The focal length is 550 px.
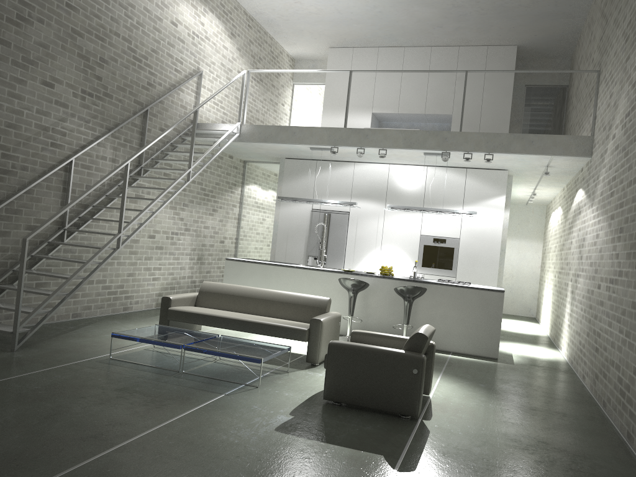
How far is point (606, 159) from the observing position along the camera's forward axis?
6721 millimetres

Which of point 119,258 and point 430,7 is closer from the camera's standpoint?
point 119,258

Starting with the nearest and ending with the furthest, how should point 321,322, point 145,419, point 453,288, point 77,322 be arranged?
point 145,419 < point 321,322 < point 77,322 < point 453,288

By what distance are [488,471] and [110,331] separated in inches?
198

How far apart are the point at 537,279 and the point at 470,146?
7.67 meters

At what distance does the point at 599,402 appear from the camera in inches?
226

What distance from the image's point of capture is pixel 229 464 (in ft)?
10.8

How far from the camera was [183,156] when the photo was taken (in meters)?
9.63

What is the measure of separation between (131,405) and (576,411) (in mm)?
4131

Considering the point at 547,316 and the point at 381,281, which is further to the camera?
the point at 547,316

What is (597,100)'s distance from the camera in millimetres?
7839

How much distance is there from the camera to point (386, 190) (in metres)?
10.3

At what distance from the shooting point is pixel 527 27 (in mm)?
10787

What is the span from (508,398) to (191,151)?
215 inches

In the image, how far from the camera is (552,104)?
12.2 metres

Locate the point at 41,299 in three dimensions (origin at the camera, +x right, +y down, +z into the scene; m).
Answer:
(-3.46, 0.77, 6.89)

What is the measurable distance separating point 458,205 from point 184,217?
491 centimetres

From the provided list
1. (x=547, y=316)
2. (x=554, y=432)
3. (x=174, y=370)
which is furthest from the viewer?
(x=547, y=316)

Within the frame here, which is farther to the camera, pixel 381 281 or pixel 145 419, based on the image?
pixel 381 281

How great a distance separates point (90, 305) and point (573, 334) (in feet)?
22.6

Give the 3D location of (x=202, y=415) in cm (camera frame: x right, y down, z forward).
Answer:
(-86, 132, 411)

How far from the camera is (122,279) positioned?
837cm

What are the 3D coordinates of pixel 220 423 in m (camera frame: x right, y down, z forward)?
(-0.70, 1.34, 3.98)
